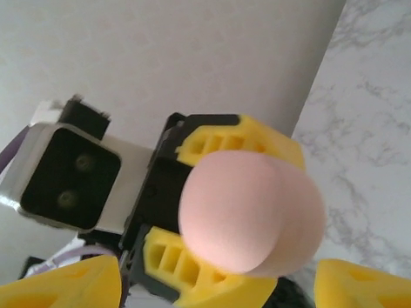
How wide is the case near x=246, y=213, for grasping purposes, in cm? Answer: About 3.7 cm across.
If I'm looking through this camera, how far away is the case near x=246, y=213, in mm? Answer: Estimated at 103 mm.
